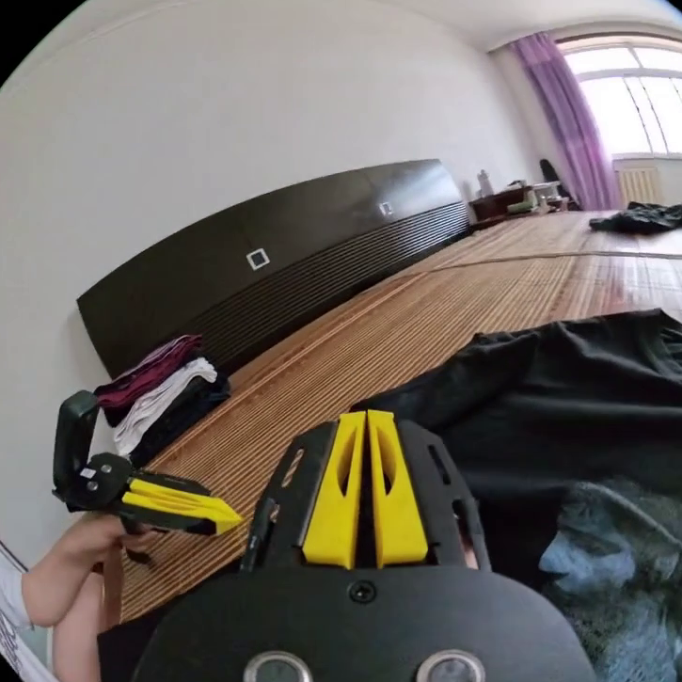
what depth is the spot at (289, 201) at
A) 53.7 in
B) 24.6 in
A
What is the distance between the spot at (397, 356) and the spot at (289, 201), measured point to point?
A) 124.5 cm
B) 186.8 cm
A
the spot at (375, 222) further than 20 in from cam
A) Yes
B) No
A
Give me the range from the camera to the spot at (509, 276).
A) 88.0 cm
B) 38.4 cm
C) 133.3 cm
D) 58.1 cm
D
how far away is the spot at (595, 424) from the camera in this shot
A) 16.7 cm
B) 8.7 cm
A
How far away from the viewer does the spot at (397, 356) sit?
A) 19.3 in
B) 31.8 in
A
